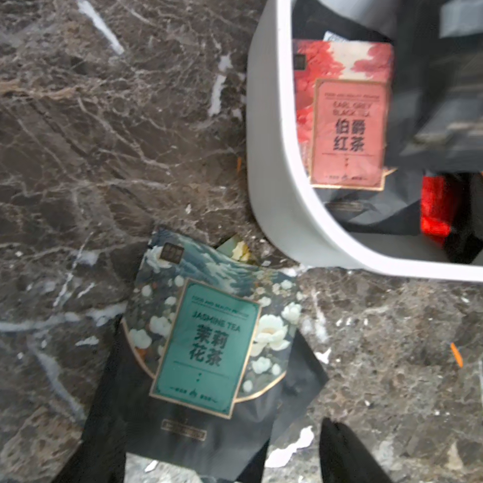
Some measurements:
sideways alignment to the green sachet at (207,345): Left 1.0 cm.
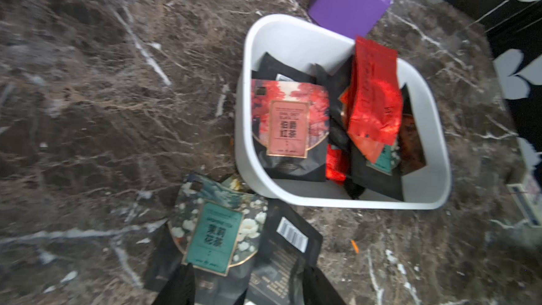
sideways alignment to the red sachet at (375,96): Right 12.2 cm.
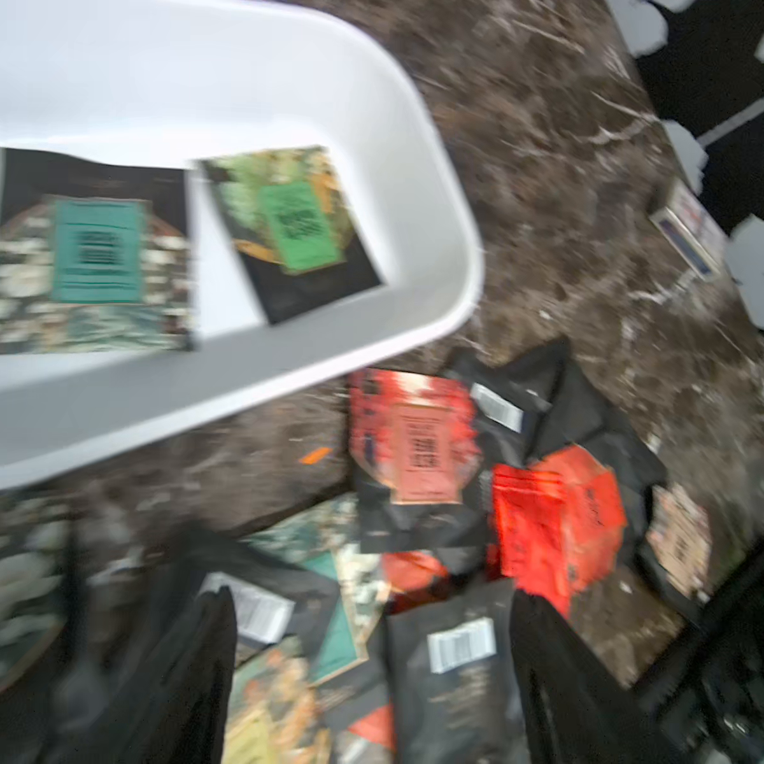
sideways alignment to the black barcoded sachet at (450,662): Right 3.3 cm.
